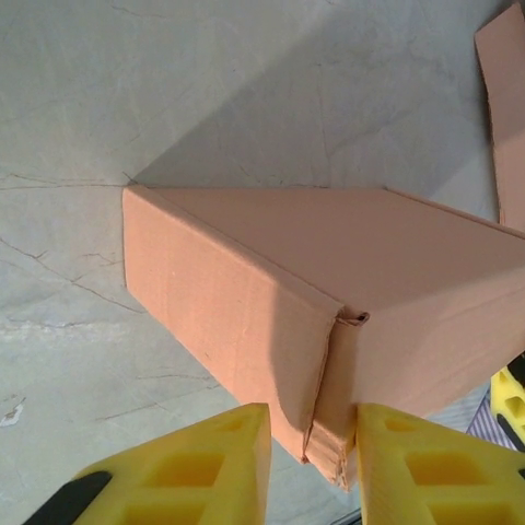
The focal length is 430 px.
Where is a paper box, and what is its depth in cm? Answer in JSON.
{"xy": [321, 301], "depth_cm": 8.8}
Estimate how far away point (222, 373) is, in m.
0.119
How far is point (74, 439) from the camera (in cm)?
17.2
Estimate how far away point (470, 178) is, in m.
0.318
